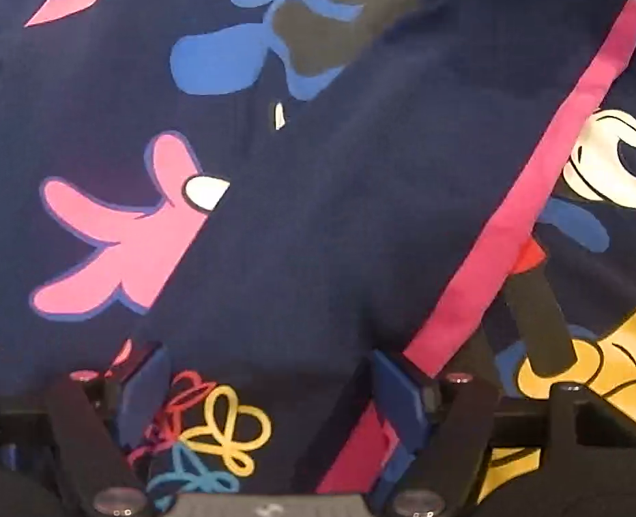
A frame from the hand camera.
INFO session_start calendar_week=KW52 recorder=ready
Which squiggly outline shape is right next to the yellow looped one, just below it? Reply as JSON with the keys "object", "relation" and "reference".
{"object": "blue looped outline shape", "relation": "next to", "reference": "yellow looped outline shape"}
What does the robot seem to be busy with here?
Handling or folding patterned fabric
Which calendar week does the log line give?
KW52
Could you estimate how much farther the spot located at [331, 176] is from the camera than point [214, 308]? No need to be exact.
My estimate is 0.03 m.
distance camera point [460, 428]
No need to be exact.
Around 0.08 m.
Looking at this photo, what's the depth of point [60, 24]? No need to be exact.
The depth is 0.23 m.
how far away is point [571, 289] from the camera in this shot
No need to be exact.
Around 0.17 m.
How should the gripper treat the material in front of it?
Pinch the cloth gently by its edge and lift it slowly so it doesn't bunch up.
